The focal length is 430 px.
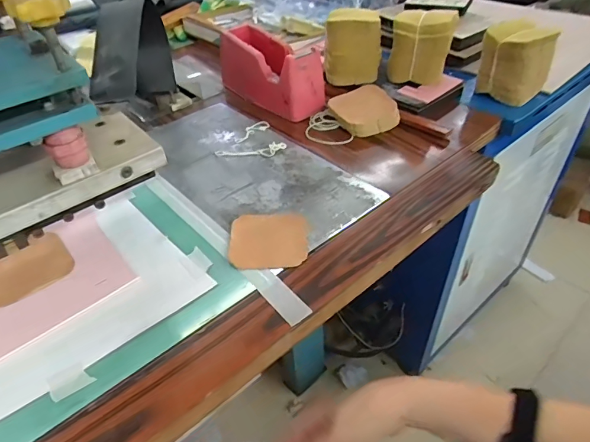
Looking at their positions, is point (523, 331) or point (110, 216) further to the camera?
point (523, 331)

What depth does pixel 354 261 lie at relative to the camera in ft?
1.389

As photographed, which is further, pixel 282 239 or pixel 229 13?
pixel 229 13

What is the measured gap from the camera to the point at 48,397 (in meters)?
0.327

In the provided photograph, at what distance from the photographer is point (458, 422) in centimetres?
37.6

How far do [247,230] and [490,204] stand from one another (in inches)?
37.50

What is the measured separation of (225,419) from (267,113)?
81.9cm

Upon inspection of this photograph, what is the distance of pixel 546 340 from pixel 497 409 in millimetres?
1165

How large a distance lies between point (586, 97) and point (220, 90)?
2.445ft

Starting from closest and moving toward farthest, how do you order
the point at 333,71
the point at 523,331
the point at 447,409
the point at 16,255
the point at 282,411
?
the point at 447,409 < the point at 16,255 < the point at 333,71 < the point at 282,411 < the point at 523,331

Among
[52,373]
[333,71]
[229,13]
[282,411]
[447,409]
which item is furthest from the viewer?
[282,411]

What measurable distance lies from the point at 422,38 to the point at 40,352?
578 mm

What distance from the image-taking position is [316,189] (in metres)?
0.504

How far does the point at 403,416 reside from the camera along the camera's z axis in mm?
384

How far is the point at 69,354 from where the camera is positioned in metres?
0.346

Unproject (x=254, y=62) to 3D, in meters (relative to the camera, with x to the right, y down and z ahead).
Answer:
(-0.062, -0.240, 0.641)

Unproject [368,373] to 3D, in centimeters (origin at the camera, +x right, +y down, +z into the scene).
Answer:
(19.3, 40.3, 112.6)

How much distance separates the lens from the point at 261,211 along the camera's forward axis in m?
0.483

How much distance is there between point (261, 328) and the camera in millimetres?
372

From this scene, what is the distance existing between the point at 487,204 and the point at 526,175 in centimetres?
18.6

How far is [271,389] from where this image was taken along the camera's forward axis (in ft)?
3.663

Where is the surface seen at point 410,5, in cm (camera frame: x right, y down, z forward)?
(21.6, -40.2, 79.2)

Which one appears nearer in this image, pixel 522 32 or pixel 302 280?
pixel 302 280
